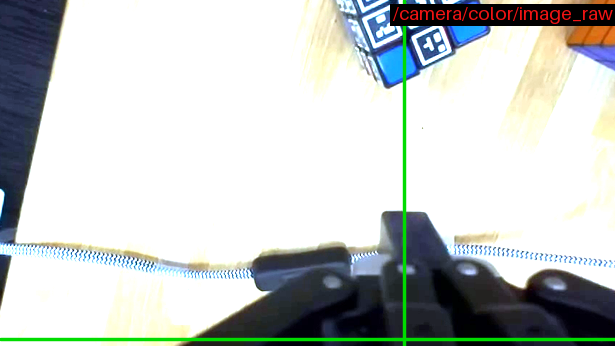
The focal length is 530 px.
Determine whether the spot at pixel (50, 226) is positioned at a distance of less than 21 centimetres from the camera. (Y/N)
N
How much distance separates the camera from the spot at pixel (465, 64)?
30.7 centimetres
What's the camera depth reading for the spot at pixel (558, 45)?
30.5 centimetres
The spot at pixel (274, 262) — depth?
31.4 centimetres
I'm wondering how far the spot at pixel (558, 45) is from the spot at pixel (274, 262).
20.8 centimetres
